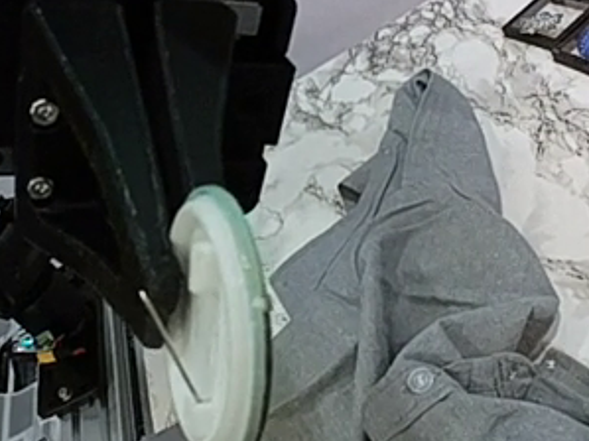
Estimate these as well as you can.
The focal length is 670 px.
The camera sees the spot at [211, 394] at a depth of 9.5 cm.
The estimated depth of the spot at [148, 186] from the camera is 11.7 cm.
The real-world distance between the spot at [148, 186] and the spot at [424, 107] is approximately 40.2 cm.
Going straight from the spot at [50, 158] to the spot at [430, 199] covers 31.9 cm.
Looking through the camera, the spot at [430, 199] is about 43.3 cm away.
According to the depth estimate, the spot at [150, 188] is 11.7 cm from the camera.
